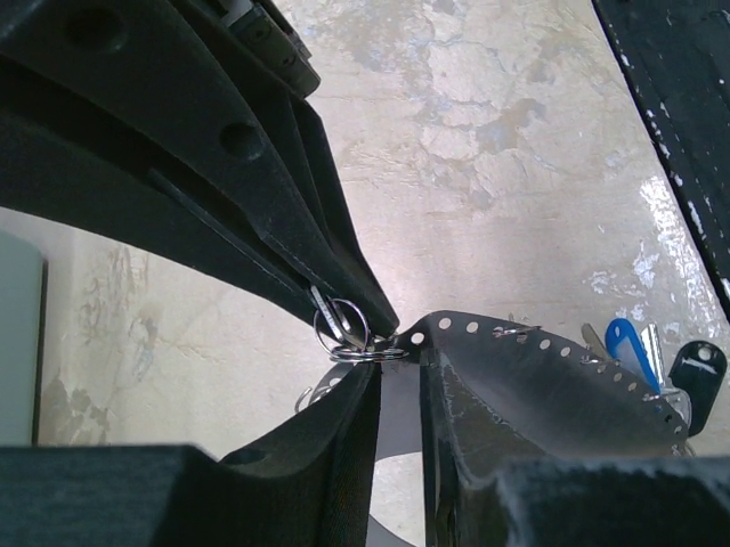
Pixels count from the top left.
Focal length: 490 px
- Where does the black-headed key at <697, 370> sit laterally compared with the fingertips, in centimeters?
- right: 13.6 centimetres
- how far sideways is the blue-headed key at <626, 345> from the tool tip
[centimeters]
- right: 10.5 centimetres
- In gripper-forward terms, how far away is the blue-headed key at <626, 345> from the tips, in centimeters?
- 5.6 centimetres
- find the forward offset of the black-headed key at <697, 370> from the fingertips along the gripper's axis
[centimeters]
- 4.3 centimetres
